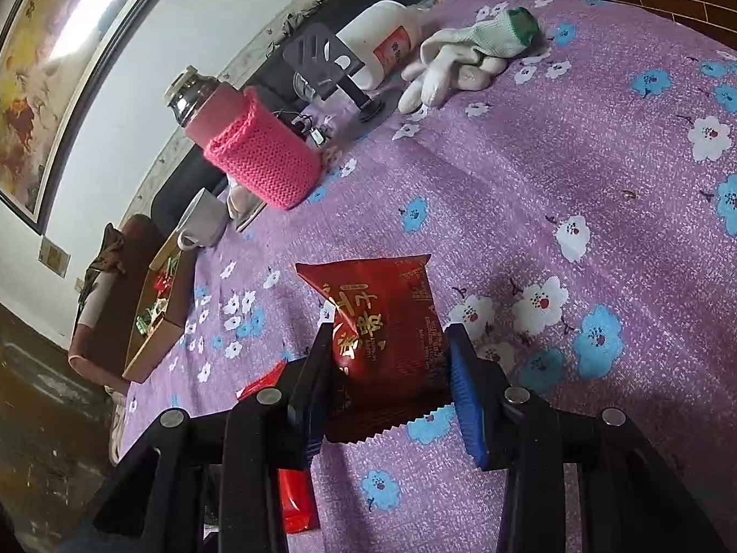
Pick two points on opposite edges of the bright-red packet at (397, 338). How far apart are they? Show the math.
Actual size ~ 3.6 cm
Edge pixels: (332, 351), (441, 331)
Size in the image = sqrt((441 - 332)**2 + (351 - 331)**2) = 111 px
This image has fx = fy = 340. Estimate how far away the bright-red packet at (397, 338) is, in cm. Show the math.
Depth = focal length * actual size / size in the image = 340 * 3.6 / 111 = 11.0 cm
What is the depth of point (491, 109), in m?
0.21
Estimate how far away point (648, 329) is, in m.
0.09
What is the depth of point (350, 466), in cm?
14.4
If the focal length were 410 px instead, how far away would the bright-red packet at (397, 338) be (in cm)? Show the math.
Depth = focal length * actual size / size in the image = 410 * 3.6 / 111 = 13.3 cm
